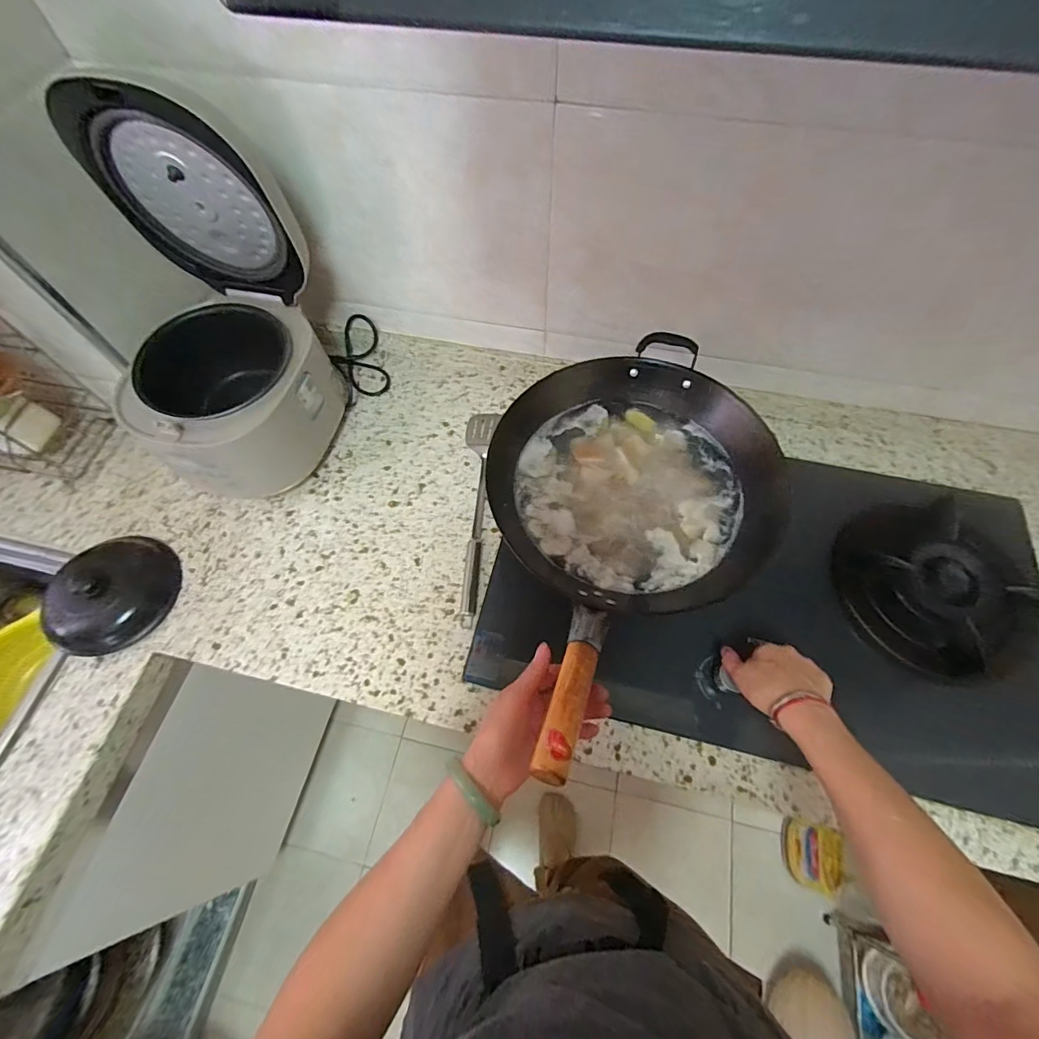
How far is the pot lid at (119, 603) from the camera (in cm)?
64.4
